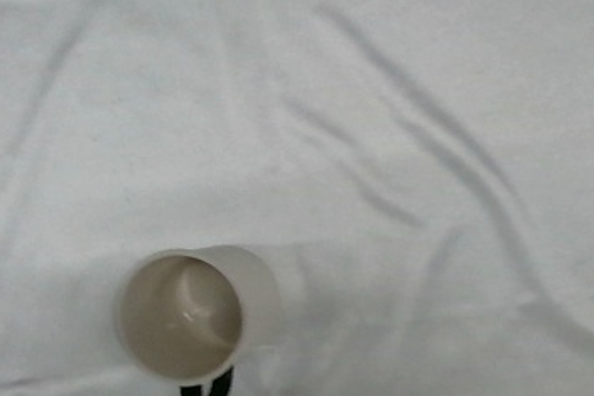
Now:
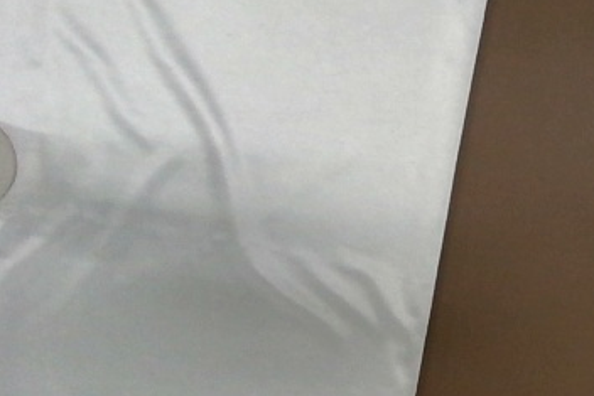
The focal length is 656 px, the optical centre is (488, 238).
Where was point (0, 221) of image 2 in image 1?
[277, 356]
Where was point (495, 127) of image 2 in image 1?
out of view
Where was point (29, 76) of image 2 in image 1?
[268, 186]
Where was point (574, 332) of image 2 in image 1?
out of view
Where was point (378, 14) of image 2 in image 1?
out of view
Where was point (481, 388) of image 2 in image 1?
out of view
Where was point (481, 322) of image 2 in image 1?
out of view
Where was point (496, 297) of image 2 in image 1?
out of view
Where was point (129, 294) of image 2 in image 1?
[438, 395]
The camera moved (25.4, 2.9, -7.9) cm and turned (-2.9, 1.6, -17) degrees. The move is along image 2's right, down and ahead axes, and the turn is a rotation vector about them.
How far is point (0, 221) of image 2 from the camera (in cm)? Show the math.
In image 1: (277, 356)
Lens distortion: too large to triangulate
Estimated depth ≈ 61.1 cm
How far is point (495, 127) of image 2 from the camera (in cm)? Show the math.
In image 1: out of view, so can't triangulate
Estimated depth ≈ 58.8 cm
